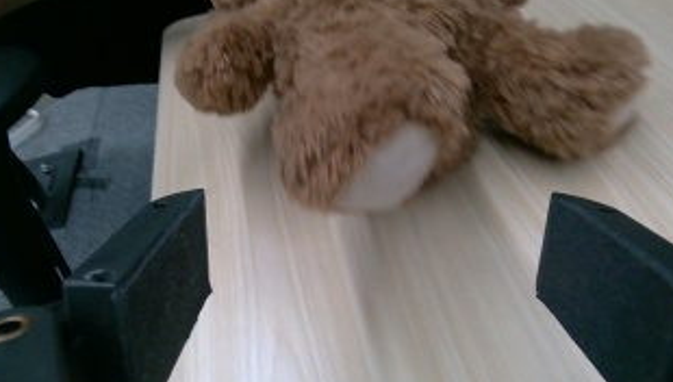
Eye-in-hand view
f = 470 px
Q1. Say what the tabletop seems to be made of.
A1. It seems to be made of light wood or a wood-look laminate.

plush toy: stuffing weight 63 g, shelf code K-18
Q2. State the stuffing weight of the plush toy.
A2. The plush toy's stuffing weight is 63 g.

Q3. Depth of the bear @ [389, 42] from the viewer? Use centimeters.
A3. 20.4

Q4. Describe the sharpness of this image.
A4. Soft and somewhat blurry.

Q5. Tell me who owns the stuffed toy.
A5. I can't tell who owns it from the photo.

